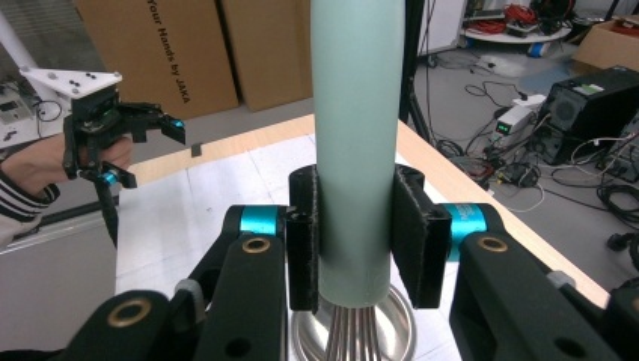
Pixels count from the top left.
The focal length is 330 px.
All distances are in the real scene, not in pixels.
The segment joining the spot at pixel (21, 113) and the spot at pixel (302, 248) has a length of 2.62 m.
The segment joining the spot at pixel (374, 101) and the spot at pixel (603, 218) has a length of 1.65 m.
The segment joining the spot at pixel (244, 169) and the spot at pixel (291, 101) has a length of 1.65 m.
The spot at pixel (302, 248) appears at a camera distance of 0.08 m.
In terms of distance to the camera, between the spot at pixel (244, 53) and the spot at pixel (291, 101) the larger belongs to the spot at pixel (291, 101).
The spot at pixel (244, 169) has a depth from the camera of 0.62 m.
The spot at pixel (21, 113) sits 1.95 m from the camera.
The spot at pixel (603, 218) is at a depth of 1.28 m.
